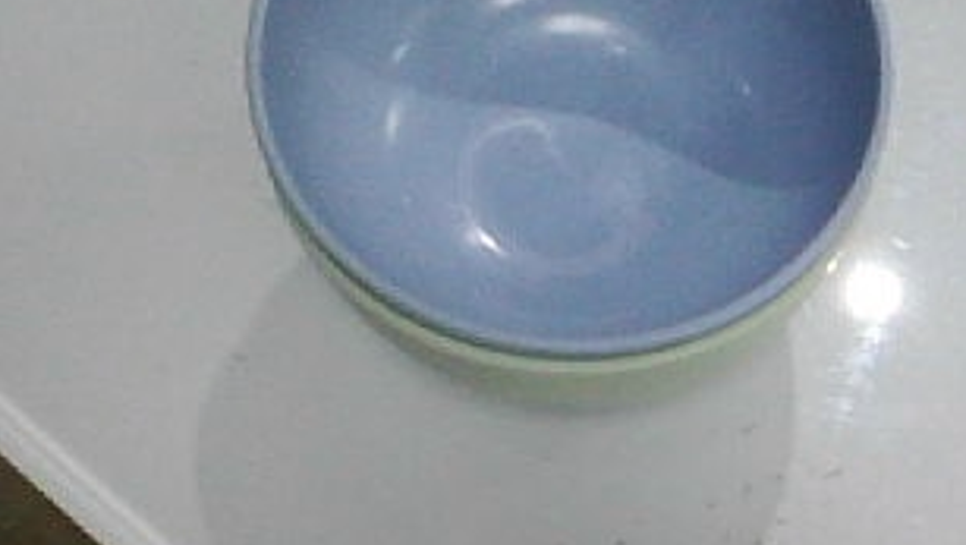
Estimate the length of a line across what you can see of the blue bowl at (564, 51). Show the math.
Real size ≈ 13.4 cm
Edge pixels: (250, 74), (882, 74)
Apparent size = 882 - 250 = 632 px
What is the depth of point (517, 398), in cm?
34.2
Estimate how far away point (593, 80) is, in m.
0.386
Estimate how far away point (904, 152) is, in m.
0.409
